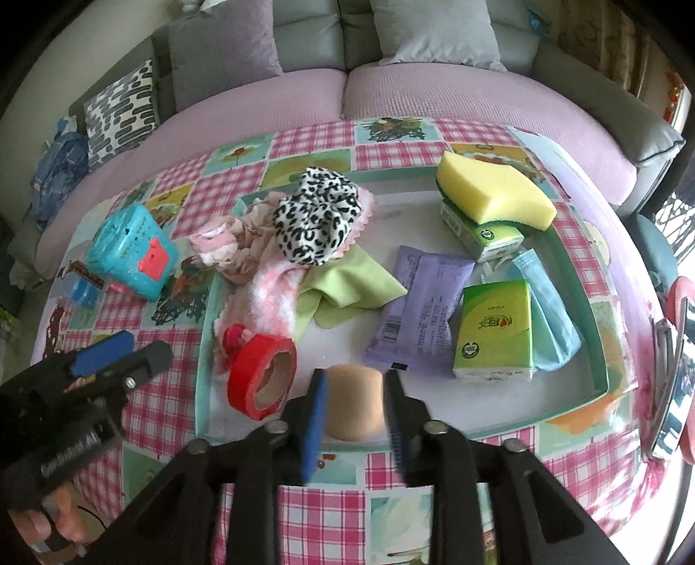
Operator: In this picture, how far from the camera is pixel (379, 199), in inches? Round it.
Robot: 10 in
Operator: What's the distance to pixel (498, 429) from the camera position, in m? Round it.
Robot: 0.14 m
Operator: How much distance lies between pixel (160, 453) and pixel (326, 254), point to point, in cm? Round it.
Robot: 23 cm
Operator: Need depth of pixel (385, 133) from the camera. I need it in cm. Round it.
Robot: 32 cm
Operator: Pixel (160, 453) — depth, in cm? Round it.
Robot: 17 cm
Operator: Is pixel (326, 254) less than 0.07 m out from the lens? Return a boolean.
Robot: false
